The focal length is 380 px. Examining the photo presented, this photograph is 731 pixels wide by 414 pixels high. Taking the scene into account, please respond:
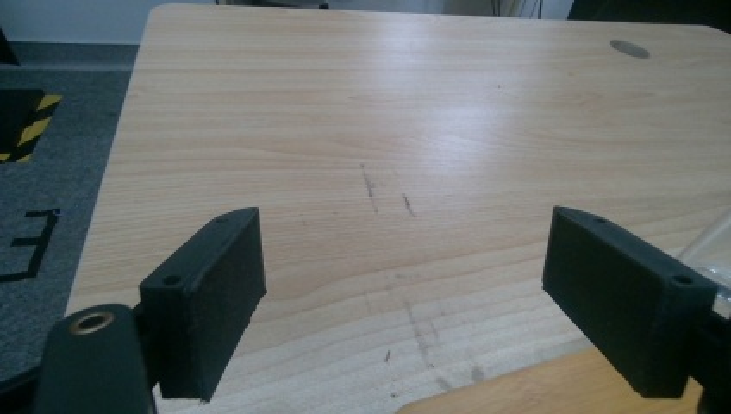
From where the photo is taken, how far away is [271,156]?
24.1 centimetres

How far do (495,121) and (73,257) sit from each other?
3.088 ft

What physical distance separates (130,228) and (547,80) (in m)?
0.38

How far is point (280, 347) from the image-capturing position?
16.0 cm

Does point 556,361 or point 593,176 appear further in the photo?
point 593,176

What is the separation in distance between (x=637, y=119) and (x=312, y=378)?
1.193 ft

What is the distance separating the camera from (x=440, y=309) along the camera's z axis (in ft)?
0.60

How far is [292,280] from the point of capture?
0.18 metres

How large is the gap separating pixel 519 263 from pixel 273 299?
13.4 cm

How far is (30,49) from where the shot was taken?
4.112 feet

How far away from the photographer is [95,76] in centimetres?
129.2

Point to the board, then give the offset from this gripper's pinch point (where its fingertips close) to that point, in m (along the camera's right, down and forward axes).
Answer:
(533, 392), offset (0.057, 0.067, 0.035)

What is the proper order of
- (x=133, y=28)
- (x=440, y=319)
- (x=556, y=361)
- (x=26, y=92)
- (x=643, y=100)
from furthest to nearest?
(x=133, y=28) > (x=26, y=92) > (x=643, y=100) > (x=440, y=319) > (x=556, y=361)

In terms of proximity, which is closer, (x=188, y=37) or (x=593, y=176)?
(x=593, y=176)

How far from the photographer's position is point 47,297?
0.76m

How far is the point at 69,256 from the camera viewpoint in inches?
32.65

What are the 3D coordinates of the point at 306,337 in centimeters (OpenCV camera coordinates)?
(-2.7, 5.7, 16.4)

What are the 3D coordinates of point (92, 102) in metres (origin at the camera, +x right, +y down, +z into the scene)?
(-0.887, -0.336, 1.196)
